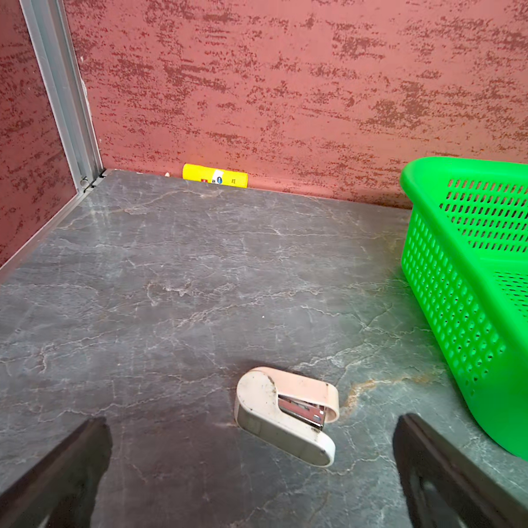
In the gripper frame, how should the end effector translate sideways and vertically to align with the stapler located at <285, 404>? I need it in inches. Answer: Aligning the claw with the stapler located at <285, 404> in the end effector's frame takes 0.8 in right and 2.7 in down.
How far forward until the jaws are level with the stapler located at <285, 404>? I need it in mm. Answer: Estimated 66 mm.
